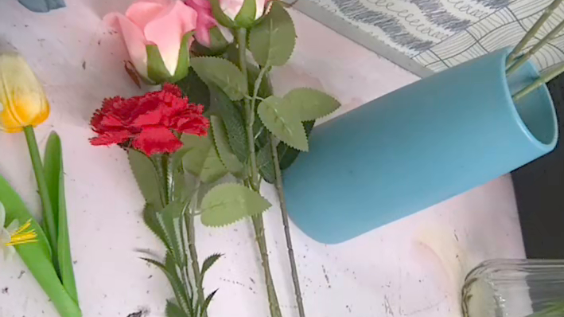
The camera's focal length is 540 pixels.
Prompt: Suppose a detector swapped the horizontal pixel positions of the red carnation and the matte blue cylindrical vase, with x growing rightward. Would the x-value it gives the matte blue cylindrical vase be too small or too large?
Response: too small

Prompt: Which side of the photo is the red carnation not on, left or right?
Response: right

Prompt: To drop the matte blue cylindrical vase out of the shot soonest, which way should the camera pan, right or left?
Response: left

